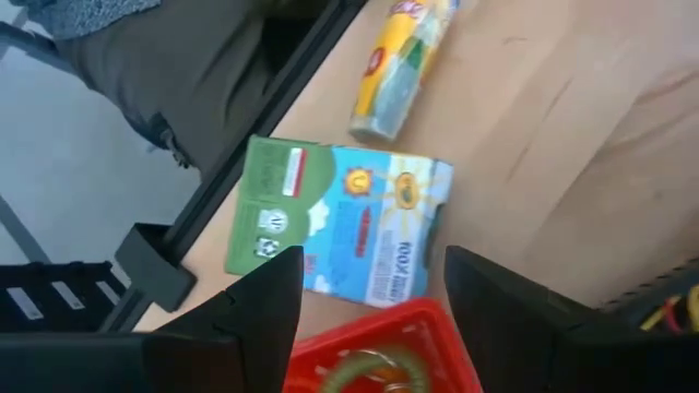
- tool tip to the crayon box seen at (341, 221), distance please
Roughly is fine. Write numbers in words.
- seven centimetres
